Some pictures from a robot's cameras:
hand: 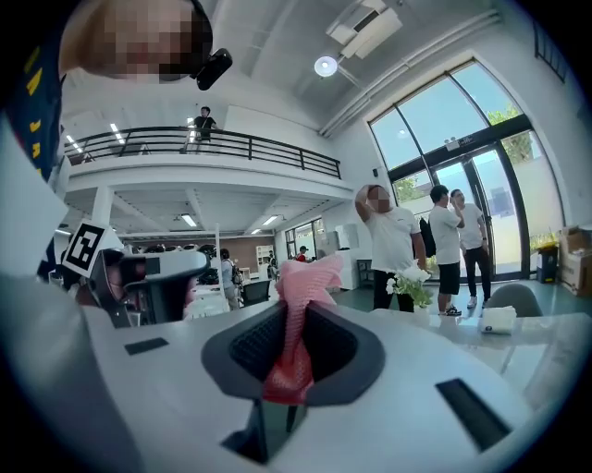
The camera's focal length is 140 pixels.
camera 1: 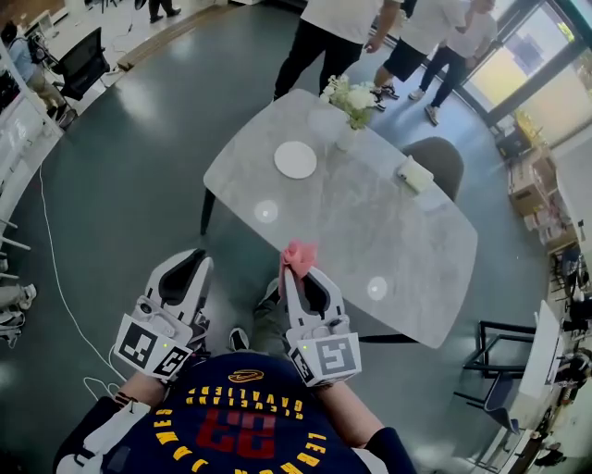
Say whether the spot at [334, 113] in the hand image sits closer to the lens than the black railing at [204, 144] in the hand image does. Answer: no
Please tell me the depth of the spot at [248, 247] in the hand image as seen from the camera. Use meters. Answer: 6.12
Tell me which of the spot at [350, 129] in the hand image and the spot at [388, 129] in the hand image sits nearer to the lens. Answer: spot at [388, 129] in the hand image
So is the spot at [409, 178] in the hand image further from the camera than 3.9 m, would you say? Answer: no
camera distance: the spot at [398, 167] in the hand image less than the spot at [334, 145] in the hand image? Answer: yes
